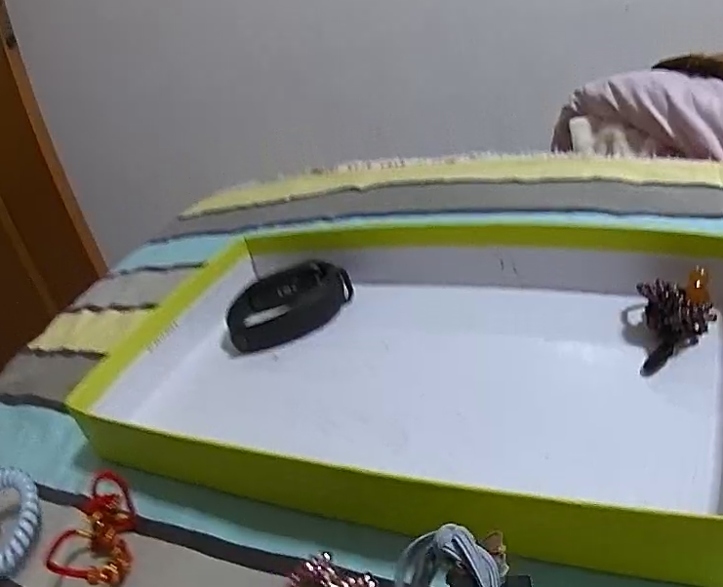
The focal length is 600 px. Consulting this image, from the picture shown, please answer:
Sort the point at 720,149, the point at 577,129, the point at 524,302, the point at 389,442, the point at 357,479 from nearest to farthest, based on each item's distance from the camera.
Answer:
the point at 357,479 < the point at 389,442 < the point at 524,302 < the point at 720,149 < the point at 577,129

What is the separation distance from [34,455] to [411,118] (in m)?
1.184

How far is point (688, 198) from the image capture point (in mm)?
328

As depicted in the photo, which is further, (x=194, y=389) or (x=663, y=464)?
(x=194, y=389)

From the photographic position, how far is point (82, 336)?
39.7 centimetres

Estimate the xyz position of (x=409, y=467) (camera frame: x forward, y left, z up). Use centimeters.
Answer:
(20.0, -1.6, -6.0)

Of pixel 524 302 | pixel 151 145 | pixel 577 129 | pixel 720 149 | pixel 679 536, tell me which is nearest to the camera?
pixel 679 536

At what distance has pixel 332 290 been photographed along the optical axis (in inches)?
11.76

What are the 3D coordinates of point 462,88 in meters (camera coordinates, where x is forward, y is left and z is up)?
(1.304, -0.207, 0.475)

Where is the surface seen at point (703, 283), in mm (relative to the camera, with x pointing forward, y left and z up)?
(207, -130, 9)

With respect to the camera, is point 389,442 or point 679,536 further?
point 389,442

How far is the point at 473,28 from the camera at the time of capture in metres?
1.239

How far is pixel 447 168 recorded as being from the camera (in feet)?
1.500

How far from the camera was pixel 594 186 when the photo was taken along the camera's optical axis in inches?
14.49

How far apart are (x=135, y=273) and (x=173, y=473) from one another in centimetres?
28.0

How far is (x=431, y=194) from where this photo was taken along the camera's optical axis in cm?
42.1

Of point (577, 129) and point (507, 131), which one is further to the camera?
point (507, 131)

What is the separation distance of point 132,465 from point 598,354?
20.5 centimetres

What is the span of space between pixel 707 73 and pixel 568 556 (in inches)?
25.34

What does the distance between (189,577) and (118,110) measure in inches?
51.83

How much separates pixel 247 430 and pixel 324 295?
0.080 m

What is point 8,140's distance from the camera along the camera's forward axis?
37.13 inches

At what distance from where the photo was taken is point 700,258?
0.229 m
